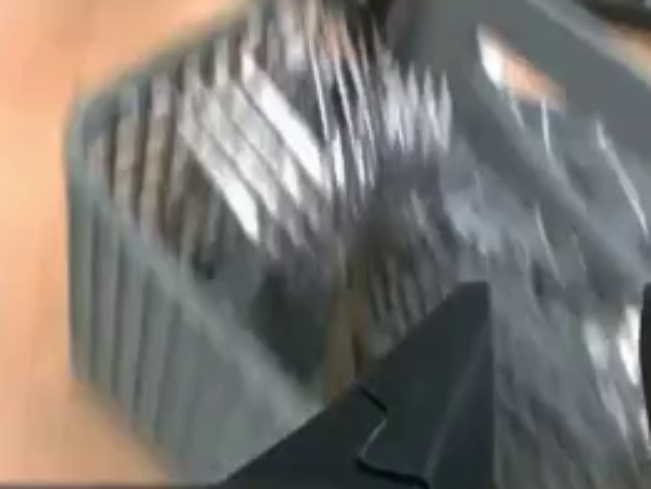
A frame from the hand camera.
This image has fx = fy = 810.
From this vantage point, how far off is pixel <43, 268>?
About 355 millimetres
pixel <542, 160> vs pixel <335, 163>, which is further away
Pixel <335, 163>
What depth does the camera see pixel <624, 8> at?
About 526 millimetres
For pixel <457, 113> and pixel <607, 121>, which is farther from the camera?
Pixel <457, 113>
